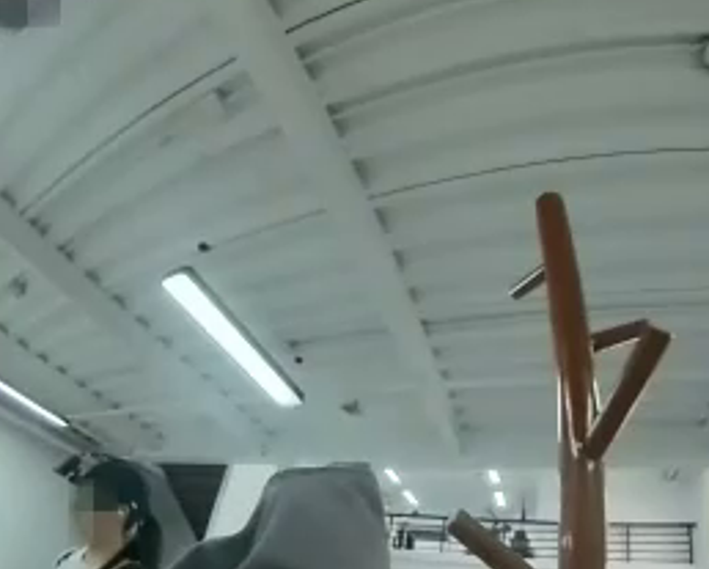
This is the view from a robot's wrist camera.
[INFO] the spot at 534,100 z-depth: 1.48 m
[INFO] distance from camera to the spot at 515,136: 1.58 m
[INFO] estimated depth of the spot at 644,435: 2.55 m
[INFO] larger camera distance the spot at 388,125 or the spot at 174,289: the spot at 174,289
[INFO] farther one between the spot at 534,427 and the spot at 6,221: the spot at 534,427
